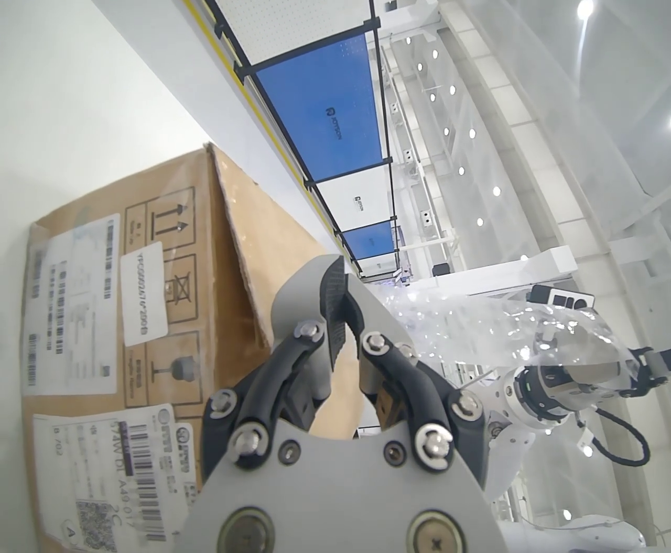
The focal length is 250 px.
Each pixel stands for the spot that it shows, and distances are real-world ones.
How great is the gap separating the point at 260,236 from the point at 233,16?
94.60 inches

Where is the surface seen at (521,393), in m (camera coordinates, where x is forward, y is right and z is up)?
(0.280, 0.207, -0.136)

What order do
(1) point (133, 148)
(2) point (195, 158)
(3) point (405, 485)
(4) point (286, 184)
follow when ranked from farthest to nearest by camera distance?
1. (4) point (286, 184)
2. (1) point (133, 148)
3. (2) point (195, 158)
4. (3) point (405, 485)

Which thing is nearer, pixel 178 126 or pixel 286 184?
pixel 178 126

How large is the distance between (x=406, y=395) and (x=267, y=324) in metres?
0.07

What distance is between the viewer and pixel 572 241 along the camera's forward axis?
12.832 ft

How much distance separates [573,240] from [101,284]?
5482 mm

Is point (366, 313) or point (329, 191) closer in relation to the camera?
point (366, 313)

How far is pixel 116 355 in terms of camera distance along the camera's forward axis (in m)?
0.12

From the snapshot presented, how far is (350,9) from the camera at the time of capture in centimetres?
160.6

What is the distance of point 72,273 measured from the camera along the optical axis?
0.14m

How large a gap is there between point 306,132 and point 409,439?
116.02 inches

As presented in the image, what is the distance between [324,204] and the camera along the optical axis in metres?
3.56

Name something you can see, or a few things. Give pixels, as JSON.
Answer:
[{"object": "clear plastic film strip", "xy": [471, 325]}]

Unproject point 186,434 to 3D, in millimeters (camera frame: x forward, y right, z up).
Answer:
(106, -69, -70)

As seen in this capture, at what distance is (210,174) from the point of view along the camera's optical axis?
128 mm

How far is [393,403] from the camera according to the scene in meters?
0.08

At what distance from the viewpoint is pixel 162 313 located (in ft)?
0.39
